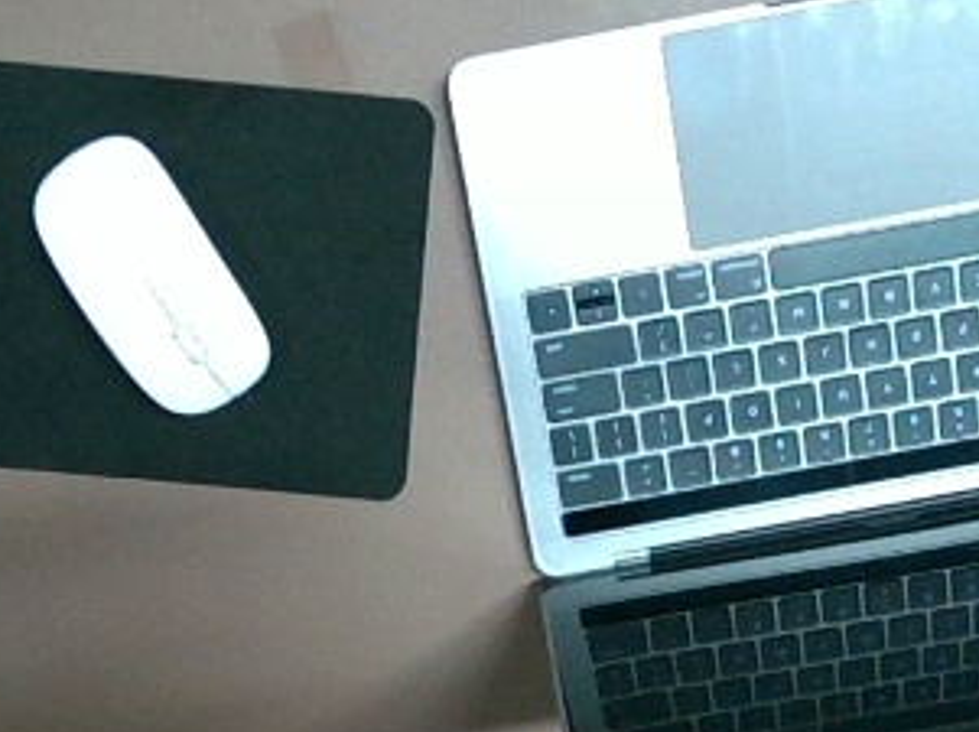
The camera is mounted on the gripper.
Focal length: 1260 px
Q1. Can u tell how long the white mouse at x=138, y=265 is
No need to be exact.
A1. about 11 cm

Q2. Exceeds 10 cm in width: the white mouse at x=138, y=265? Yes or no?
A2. no

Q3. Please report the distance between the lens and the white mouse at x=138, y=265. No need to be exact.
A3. about 49 cm

